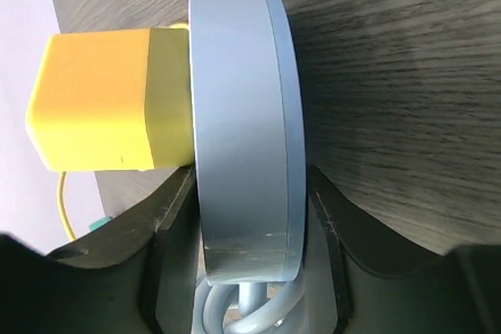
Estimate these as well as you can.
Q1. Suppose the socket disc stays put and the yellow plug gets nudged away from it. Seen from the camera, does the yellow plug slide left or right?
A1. left

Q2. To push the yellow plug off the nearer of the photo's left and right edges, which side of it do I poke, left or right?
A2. right

